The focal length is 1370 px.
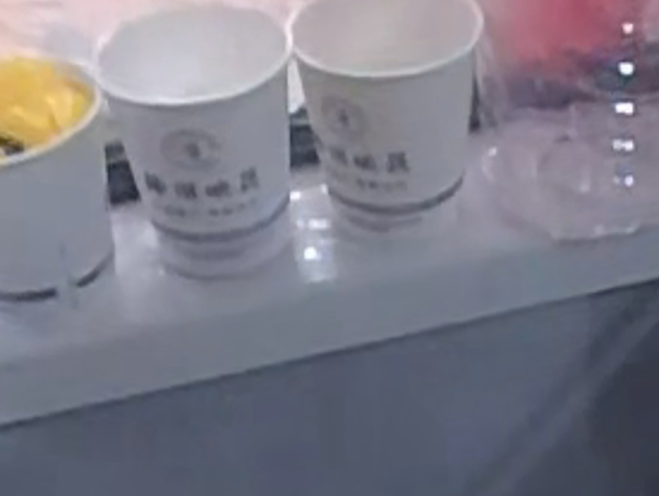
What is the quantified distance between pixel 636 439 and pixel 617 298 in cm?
9.9

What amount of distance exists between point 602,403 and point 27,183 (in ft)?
0.934

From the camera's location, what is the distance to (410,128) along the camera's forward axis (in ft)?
1.654

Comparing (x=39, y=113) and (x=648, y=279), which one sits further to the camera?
(x=648, y=279)

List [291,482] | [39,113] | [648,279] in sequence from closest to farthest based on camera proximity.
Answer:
[39,113], [648,279], [291,482]

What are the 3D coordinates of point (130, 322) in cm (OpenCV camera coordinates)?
(-7.6, 2.8, 52.7)

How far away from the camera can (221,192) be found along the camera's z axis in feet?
1.656

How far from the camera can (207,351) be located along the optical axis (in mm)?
537

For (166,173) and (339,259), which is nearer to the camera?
(166,173)

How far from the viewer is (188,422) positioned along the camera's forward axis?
1.880ft

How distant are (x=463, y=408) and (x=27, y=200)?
226 mm

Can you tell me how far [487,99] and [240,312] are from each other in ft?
0.423

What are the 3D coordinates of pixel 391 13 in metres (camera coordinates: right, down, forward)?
(0.024, -0.091, 0.537)

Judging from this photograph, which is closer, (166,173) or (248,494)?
(166,173)

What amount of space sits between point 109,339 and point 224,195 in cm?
7.3

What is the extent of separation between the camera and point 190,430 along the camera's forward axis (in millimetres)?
580

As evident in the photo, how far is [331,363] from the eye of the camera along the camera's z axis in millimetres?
555

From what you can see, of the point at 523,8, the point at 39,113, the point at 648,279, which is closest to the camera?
the point at 39,113

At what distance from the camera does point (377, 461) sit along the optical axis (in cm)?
62.8

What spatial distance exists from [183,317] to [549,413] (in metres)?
0.183

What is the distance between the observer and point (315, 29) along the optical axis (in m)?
0.551

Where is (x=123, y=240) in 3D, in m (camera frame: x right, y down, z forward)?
(-0.085, -0.003, 0.573)

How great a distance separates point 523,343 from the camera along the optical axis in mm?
581
